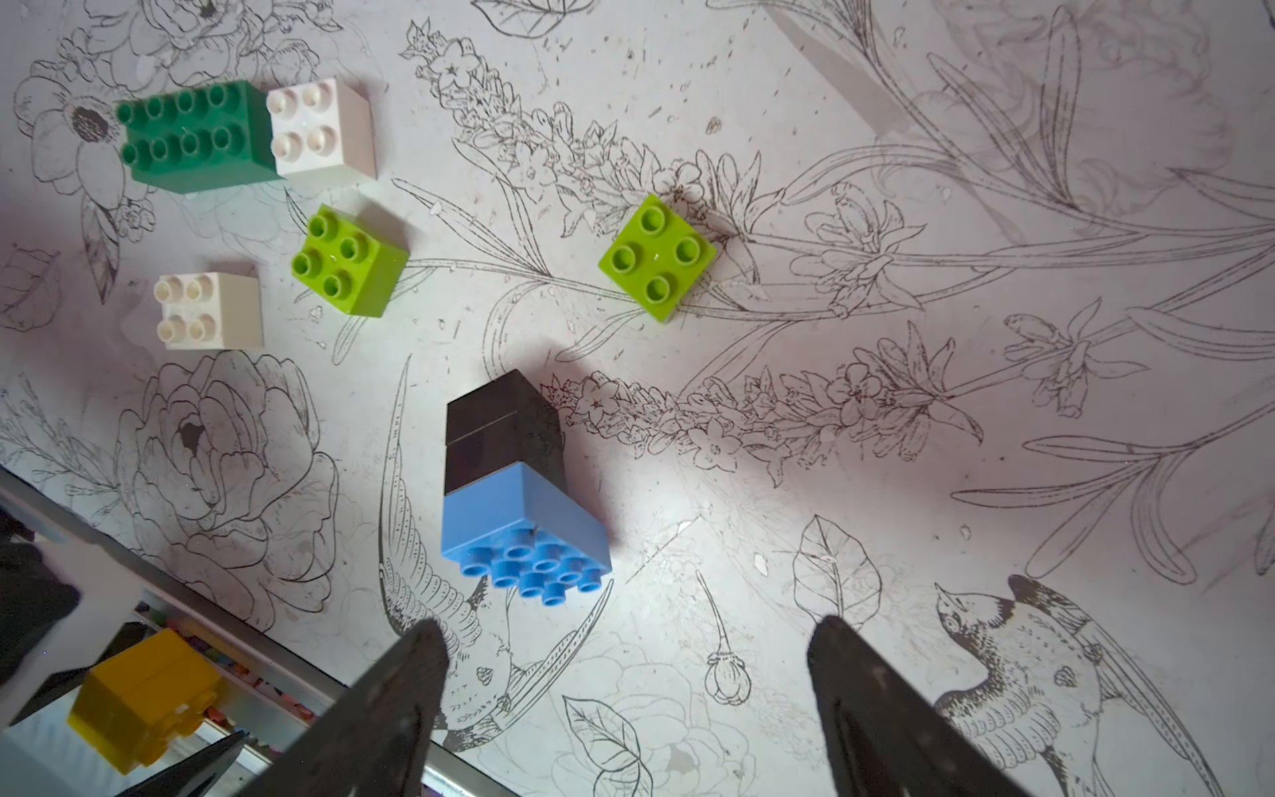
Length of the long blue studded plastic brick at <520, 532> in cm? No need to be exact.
About 6 centimeters
